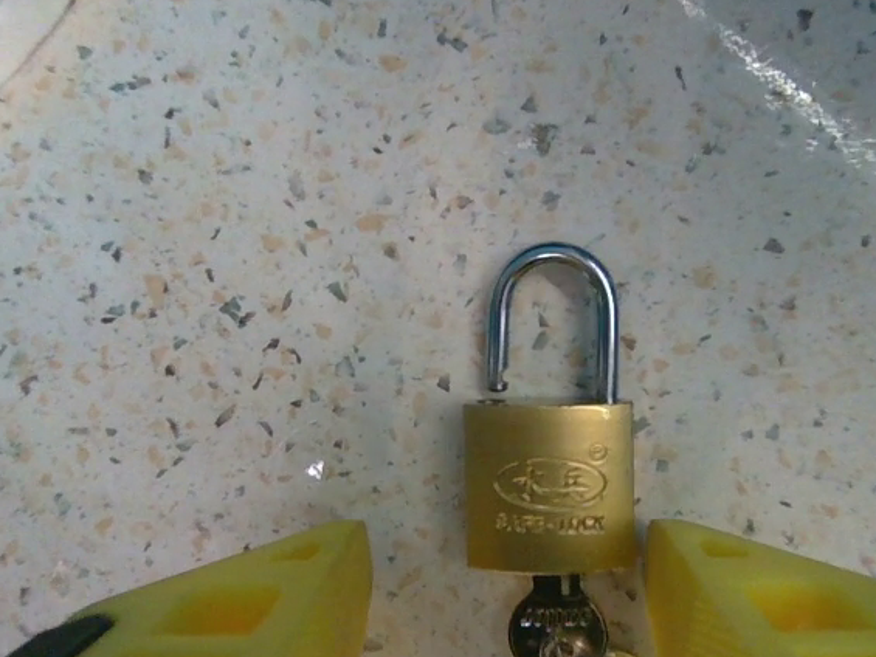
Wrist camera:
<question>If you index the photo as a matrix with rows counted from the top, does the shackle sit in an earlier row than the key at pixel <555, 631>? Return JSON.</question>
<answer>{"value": "yes"}</answer>
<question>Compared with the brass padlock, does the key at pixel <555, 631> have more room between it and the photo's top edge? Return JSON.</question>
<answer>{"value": "yes"}</answer>
